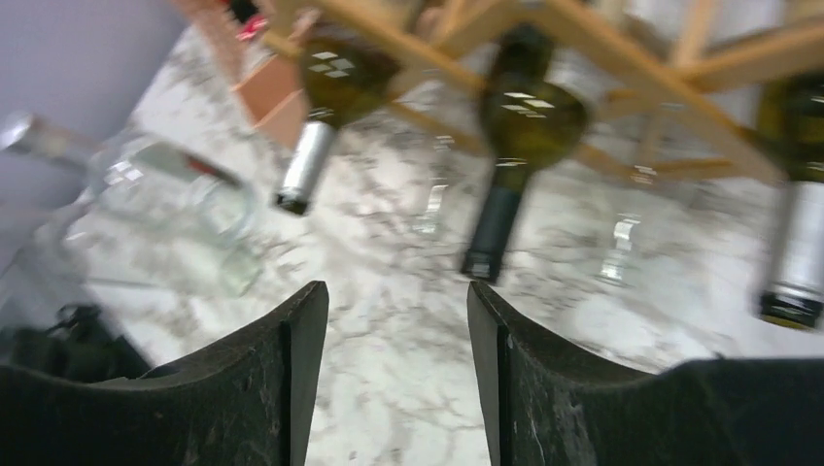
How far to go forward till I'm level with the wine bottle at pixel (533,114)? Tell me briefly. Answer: About 128 millimetres along the axis.
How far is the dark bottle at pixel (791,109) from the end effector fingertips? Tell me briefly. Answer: It measures 225 millimetres.
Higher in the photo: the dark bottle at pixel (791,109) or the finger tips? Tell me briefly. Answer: In the photo, the dark bottle at pixel (791,109) appears higher than the finger tips.
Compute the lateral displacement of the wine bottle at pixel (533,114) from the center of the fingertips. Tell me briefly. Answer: Looks like 75 millimetres right.
